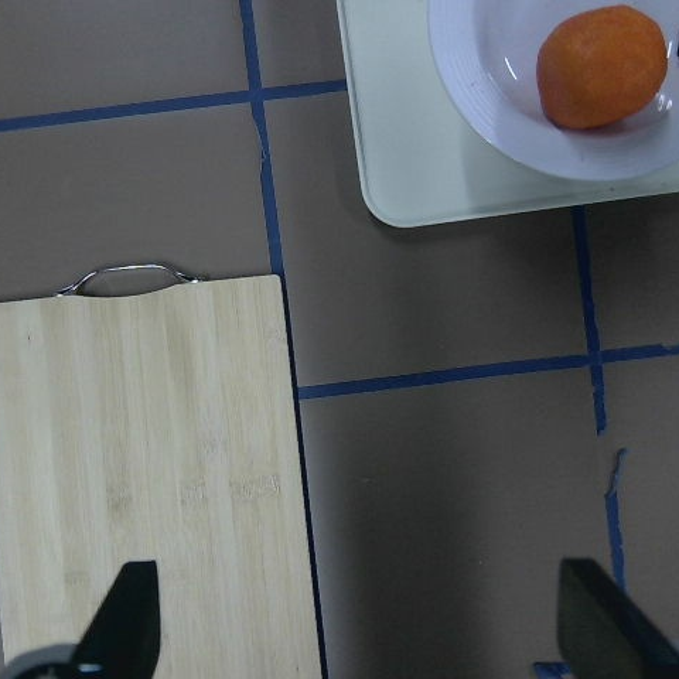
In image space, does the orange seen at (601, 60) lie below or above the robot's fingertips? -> above
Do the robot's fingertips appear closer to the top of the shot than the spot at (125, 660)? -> yes
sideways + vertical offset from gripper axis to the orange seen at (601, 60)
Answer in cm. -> right by 16.7 centimetres, then up by 20.1 centimetres
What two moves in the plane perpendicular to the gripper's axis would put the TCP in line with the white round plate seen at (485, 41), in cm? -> right by 11.5 centimetres, then up by 23.4 centimetres
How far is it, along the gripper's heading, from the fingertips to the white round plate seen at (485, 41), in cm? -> 33.3 centimetres
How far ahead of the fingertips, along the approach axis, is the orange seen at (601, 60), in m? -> 0.263 metres
